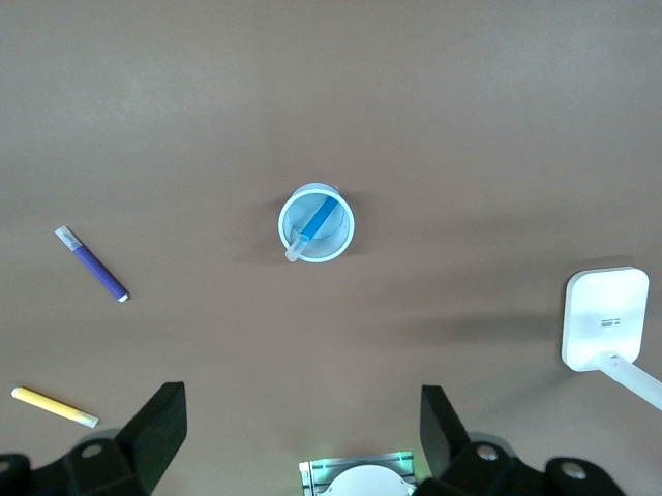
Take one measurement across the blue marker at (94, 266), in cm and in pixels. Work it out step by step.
Physical size ≈ 13.4 cm
Opposite edges: (60, 229), (126, 300)
Size in the image = √((126 − 60)² + (300 − 229)²) = 97 px
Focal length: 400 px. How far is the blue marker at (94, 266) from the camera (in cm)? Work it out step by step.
Distance from the camera = focal length × physical size ÷ size in the image = 400 × 13.4 ÷ 97 = 55.3 cm
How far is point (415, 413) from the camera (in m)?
0.670
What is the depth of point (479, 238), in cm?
59.0
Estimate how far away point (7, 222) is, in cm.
55.9
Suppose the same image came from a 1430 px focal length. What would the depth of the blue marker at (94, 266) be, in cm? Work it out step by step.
Distance from the camera = focal length × physical size ÷ size in the image = 1430 × 13.4 ÷ 97 = 197.5 cm
